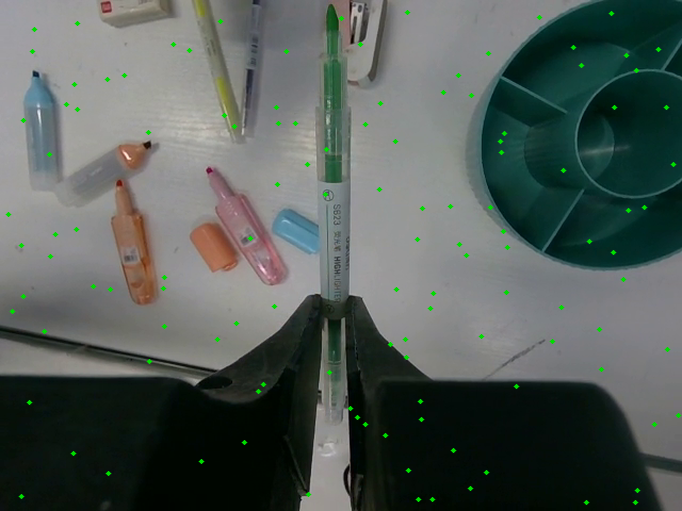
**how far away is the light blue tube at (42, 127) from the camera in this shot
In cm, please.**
36.5 centimeters

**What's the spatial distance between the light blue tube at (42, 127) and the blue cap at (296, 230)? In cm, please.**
24.6 centimeters

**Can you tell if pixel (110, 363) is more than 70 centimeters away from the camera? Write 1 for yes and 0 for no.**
0

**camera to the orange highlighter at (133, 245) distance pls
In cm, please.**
37.0 centimeters

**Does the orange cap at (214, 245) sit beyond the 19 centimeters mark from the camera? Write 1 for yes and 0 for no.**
1

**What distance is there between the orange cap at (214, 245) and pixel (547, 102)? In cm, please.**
27.0 centimeters

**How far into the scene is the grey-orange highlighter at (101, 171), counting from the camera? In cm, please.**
36.2 centimeters

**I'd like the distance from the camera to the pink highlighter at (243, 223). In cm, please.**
35.2 centimeters

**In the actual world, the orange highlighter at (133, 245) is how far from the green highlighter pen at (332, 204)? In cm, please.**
31.2 centimeters

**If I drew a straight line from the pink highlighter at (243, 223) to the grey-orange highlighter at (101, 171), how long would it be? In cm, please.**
13.6 centimeters

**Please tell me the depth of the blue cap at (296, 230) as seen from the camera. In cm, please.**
34.6 centimeters

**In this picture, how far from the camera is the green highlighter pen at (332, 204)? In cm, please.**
12.1 centimeters

